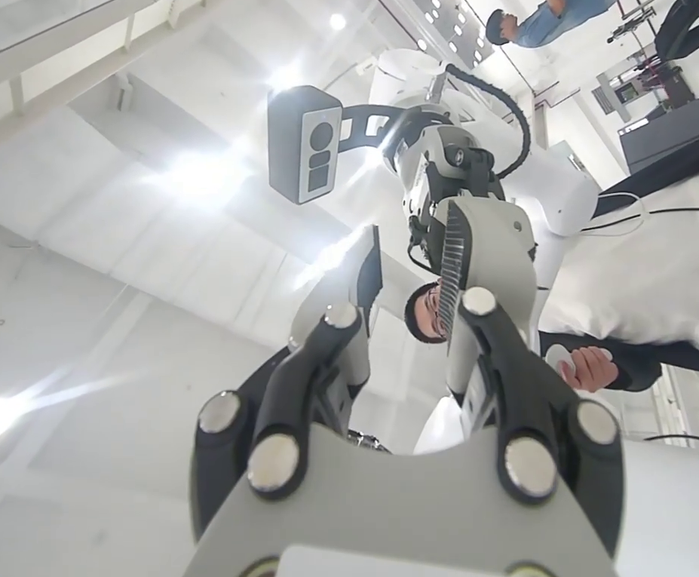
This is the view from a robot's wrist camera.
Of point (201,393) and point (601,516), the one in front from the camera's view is point (601,516).
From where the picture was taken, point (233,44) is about 5.20 meters away.
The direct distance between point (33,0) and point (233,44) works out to 2.23 meters.
